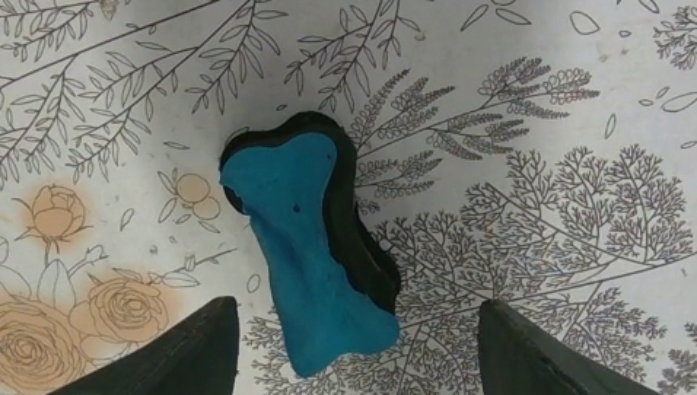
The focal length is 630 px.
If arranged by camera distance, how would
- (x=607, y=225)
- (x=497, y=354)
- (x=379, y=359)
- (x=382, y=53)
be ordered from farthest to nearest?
(x=379, y=359) → (x=607, y=225) → (x=382, y=53) → (x=497, y=354)

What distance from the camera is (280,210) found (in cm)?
17.4

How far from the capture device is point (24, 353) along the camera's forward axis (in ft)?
0.719

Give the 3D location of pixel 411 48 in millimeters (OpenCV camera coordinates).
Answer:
(18, -41, 177)

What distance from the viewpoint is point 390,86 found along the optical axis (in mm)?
181

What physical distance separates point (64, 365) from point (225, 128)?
108mm

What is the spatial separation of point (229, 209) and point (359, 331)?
2.17 inches

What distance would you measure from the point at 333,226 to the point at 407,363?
71 millimetres

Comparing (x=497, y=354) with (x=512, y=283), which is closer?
(x=497, y=354)

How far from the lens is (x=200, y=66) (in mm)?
179

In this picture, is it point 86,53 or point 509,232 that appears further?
point 509,232

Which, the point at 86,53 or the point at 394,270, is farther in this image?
the point at 394,270

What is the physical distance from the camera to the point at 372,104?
0.601ft

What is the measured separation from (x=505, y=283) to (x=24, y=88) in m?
0.158

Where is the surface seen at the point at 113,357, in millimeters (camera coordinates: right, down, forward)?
(-83, 56, 220)

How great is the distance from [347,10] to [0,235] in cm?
12.9

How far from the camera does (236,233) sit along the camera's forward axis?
0.657 feet

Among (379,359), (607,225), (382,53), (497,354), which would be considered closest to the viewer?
(497,354)

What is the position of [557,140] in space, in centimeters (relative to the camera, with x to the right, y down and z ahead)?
(6.2, -1.7, 18.7)

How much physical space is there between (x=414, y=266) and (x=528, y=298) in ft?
0.134

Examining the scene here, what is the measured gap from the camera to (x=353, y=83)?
0.594 feet

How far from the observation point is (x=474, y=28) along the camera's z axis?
0.175 m

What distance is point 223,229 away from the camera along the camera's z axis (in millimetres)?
200
